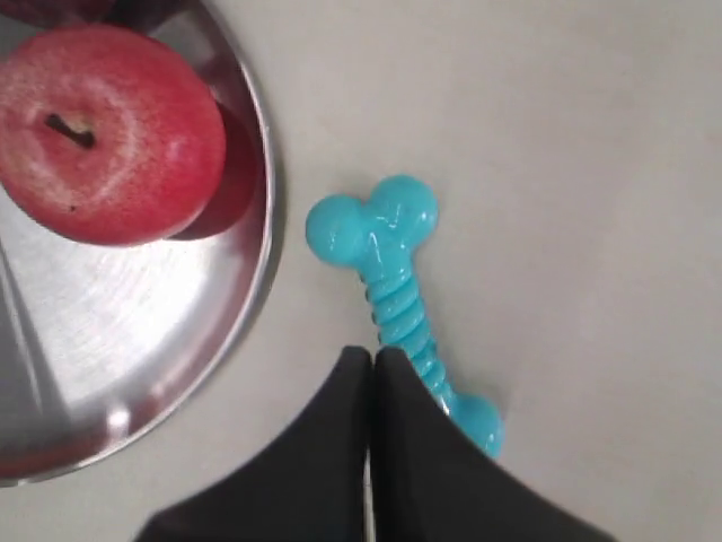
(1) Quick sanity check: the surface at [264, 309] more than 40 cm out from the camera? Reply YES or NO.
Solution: NO
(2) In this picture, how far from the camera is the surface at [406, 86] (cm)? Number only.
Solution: 26.8
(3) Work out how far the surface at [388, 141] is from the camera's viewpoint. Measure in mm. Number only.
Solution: 269
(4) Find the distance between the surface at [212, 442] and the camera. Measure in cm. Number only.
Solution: 27.0
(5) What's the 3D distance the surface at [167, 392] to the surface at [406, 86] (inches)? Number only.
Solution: 7.2
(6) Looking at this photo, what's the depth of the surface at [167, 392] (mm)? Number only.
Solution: 263
